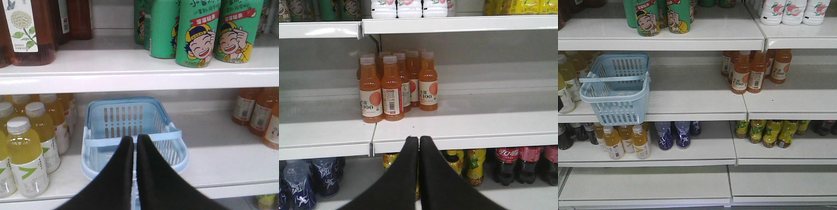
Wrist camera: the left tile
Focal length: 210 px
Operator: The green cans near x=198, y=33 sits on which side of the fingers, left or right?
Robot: right
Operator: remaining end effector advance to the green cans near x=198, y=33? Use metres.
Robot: 0.273
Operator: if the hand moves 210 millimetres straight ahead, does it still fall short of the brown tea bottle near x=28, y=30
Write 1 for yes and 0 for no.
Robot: 1
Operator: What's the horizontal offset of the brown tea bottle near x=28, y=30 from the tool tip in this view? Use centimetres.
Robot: left: 17.3
